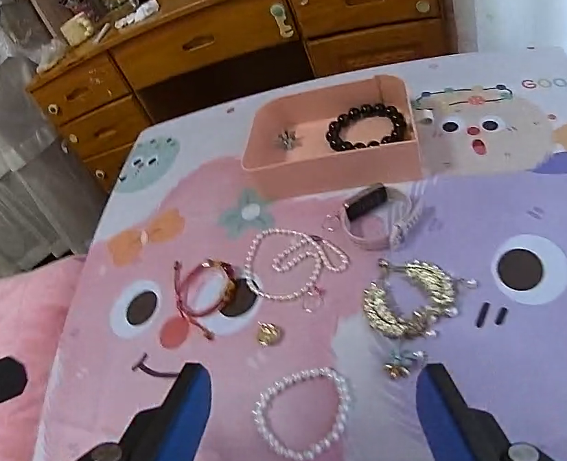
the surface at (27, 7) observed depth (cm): 110.3
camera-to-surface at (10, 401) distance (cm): 57.3
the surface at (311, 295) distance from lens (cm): 35.1
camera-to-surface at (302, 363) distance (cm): 31.5
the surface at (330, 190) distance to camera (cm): 42.1
